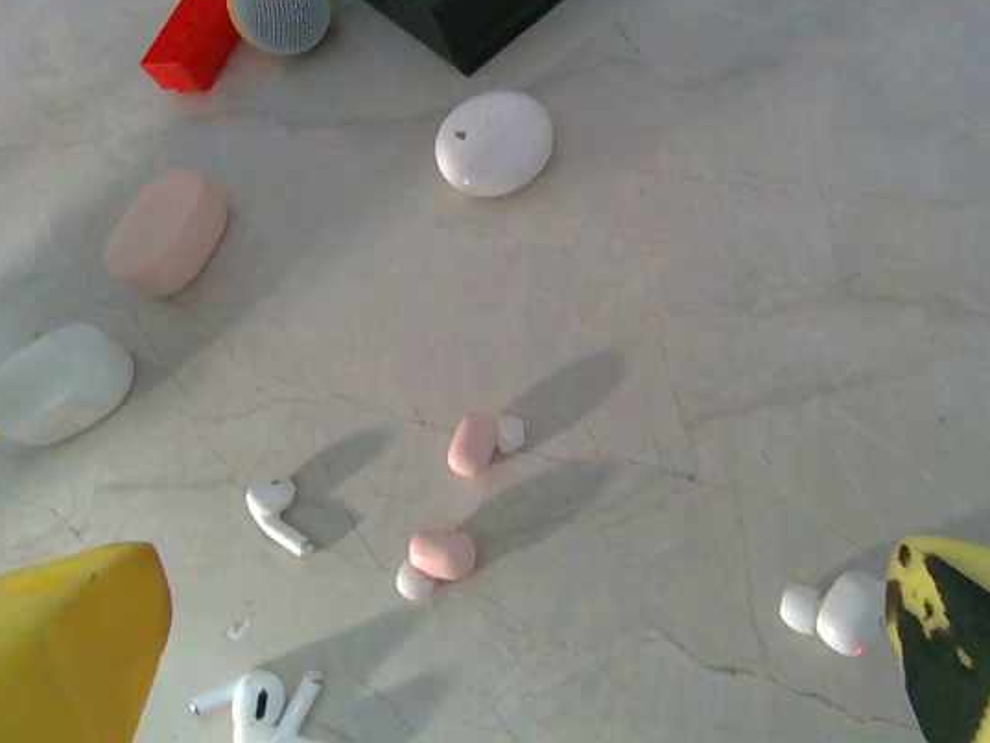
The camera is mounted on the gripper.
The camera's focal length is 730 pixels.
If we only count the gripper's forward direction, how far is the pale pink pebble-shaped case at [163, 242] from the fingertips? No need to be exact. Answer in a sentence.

That'd be 23 cm.

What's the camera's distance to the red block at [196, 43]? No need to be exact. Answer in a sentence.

The camera is 39 cm from the red block at [196, 43].

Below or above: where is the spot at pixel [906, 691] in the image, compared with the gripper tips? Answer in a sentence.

The spot at pixel [906, 691] appears below the gripper tips in the image.

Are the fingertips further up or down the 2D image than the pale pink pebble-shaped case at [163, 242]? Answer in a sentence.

In the 2D image, the fingertips appear further down.

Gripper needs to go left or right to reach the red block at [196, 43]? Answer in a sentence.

It's left for the red block at [196, 43].

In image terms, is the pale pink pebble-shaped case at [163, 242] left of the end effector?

yep

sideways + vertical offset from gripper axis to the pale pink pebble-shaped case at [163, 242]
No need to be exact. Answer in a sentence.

Aligning the claw with the pale pink pebble-shaped case at [163, 242] in gripper coordinates takes 16 cm left and 4 cm down.

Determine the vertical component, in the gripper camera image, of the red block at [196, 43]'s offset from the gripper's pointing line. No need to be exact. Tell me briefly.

Should be 3 cm up.

